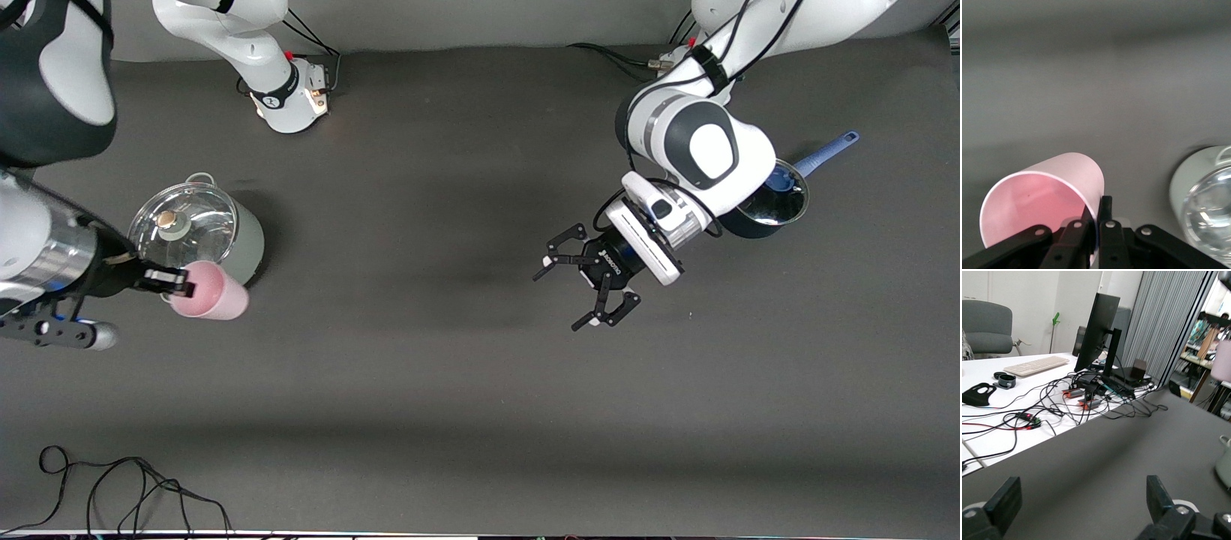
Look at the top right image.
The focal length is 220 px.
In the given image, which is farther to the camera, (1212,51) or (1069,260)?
(1212,51)

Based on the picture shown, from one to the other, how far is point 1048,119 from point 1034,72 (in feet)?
0.40

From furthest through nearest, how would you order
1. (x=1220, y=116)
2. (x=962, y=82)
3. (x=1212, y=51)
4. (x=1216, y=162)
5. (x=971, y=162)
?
1. (x=971, y=162)
2. (x=962, y=82)
3. (x=1220, y=116)
4. (x=1212, y=51)
5. (x=1216, y=162)

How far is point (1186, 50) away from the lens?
492 mm

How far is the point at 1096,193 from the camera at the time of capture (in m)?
0.16

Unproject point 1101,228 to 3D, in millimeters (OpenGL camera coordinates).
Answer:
(3, -50, -115)

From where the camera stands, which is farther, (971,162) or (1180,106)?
(971,162)

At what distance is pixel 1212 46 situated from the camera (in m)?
0.48

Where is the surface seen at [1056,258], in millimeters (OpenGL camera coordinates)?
(-16, -49, -87)

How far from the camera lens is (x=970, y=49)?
21.46 inches

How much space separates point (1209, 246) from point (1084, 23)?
0.58 metres

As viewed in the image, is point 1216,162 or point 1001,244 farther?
point 1216,162

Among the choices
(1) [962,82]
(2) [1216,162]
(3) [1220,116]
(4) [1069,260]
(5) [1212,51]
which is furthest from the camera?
(1) [962,82]

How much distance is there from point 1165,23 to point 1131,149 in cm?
31.1

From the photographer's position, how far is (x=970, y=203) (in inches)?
25.79

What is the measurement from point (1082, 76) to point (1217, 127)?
0.36 metres

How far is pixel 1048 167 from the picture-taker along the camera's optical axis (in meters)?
0.15

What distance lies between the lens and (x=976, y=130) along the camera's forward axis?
597 mm

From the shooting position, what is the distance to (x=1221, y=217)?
0.54 meters

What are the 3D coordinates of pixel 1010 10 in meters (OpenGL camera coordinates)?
(-0.198, 0.287, -0.513)

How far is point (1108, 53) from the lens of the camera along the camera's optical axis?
51.3 centimetres

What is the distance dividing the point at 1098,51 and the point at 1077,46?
49mm

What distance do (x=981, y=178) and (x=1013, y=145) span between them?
141 mm
